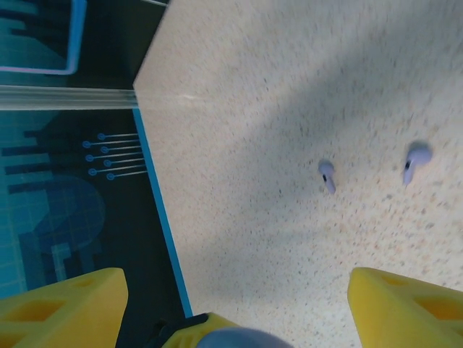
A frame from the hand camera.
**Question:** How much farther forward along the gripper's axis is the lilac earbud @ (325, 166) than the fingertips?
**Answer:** 8.0 in

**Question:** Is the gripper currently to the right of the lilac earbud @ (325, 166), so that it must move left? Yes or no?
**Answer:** no

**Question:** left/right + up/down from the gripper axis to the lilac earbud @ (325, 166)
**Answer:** right 3.7 in / down 1.9 in

